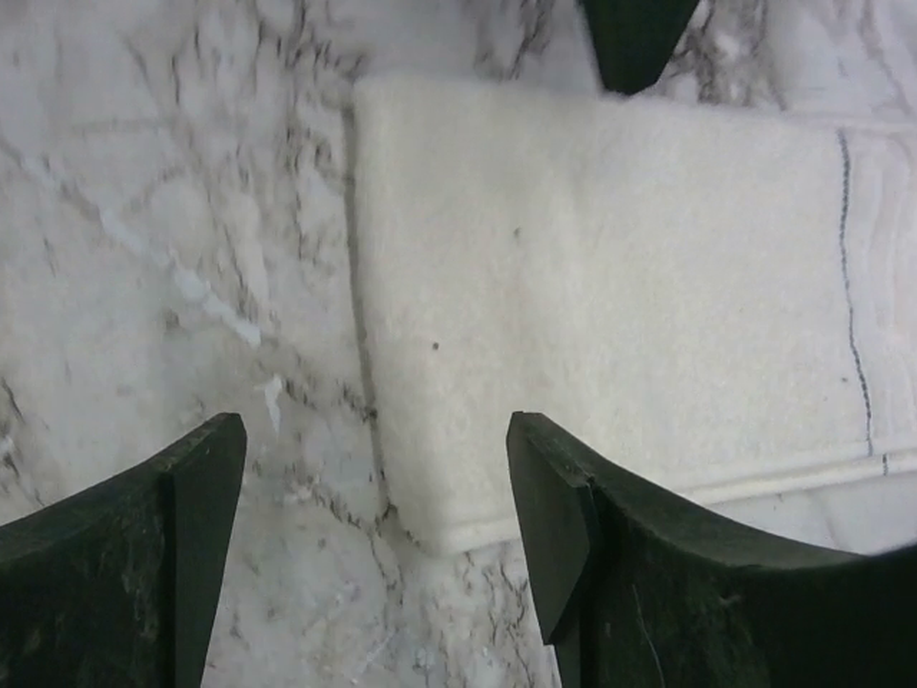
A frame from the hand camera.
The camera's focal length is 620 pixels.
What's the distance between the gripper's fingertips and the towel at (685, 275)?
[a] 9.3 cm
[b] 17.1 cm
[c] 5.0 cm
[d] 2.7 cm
b
